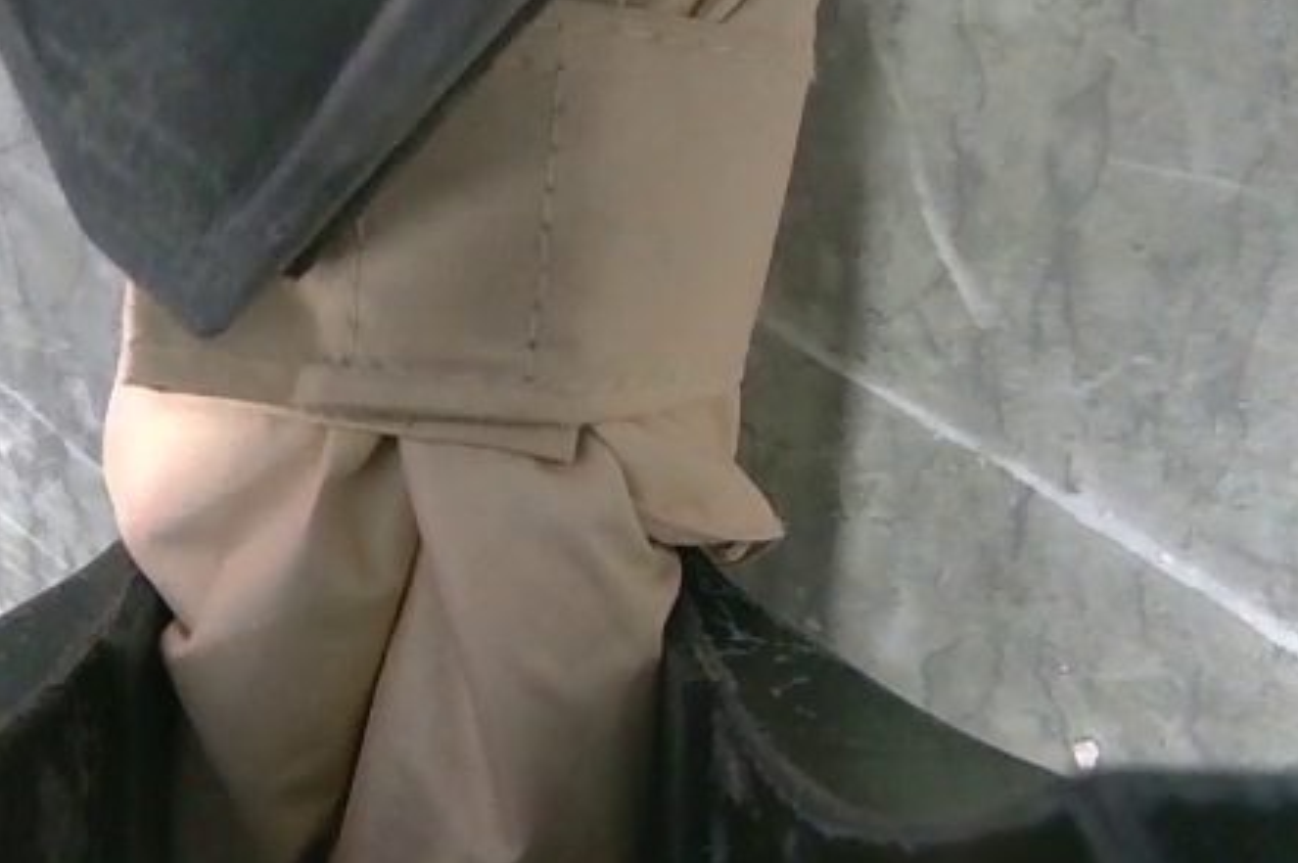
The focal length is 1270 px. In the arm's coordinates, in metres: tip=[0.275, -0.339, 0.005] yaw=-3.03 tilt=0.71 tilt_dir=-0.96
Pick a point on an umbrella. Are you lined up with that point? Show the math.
Umbrella: at (506, 585)
Going straight down, the gripper lands at: (453, 491)
Error right in the picture ~ 0.030 m
Error up in the picture ~ 0.020 m, ignoring height (the point only appears below the landing spot because of the viewpoint)
Picture right, in the arm's axes = (cos(yaw), sin(yaw)) = (cos(-3.03), sin(-3.03)) = (-0.994, -0.111)
Picture up, in the arm's axes = (-sin(yaw), cos(yaw)) = (0.111, -0.994)
Move = error right * picture right + error up * picture up = 0.030 * (-0.994, -0.111) + 0.020 * (0.111, -0.994) = (-0.028, -0.023) m
Goal = tip + move = (0.275, -0.339) + (-0.028, -0.023) = (0.247, -0.362) m
Length of the move = sqrt((-0.028)**2 + (-0.023)**2) = 0.036 m
Lined up (within 0.02 m)? 0.036 >= 0.02, so no
